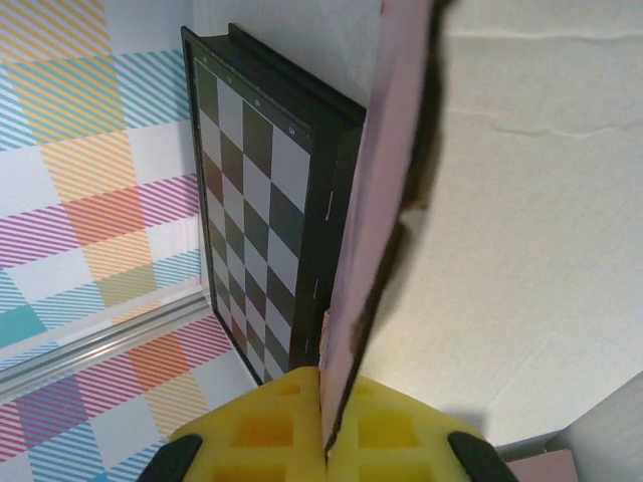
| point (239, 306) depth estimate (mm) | 425 |
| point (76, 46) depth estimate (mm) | 353 |
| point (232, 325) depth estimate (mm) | 481 |
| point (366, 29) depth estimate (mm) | 205 |
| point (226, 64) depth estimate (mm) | 260 |
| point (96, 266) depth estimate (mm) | 581 |
